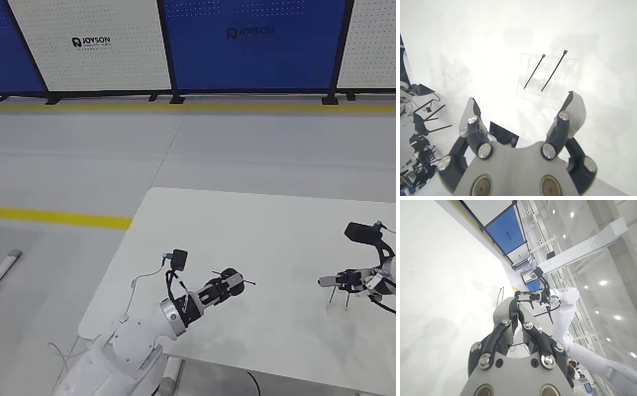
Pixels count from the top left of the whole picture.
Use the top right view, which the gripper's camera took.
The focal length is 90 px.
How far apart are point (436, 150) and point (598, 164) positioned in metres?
5.04

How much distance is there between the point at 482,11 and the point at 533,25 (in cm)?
13.5

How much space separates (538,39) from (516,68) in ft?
0.26

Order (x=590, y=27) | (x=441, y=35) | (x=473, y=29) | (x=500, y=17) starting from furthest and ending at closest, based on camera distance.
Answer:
(x=441, y=35), (x=473, y=29), (x=500, y=17), (x=590, y=27)

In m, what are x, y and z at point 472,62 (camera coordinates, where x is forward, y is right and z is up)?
(0.260, -0.150, 0.101)

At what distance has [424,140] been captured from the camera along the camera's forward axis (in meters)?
3.02

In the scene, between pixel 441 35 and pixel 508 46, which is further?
pixel 441 35

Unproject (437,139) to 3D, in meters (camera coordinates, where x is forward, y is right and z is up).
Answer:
(2.786, -2.836, -1.516)

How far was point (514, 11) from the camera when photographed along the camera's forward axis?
0.17 metres

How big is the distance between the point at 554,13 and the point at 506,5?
10.5 centimetres

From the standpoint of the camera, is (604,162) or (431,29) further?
(431,29)

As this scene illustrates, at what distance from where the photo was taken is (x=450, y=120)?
203.6cm

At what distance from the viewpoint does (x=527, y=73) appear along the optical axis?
206 millimetres

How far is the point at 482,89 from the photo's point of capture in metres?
0.28

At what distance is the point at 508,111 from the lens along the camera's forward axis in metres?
0.27

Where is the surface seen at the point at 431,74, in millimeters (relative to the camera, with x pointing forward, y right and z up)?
(368, -401, 92)

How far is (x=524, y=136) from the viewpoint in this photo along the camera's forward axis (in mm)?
271

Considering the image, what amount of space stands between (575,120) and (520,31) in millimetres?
201

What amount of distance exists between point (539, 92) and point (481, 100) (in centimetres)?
20.9

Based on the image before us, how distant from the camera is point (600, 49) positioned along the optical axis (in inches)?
5.70

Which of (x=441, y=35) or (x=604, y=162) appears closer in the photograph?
(x=604, y=162)

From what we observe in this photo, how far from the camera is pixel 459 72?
297 mm

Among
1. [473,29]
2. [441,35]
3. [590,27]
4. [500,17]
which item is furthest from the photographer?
[441,35]
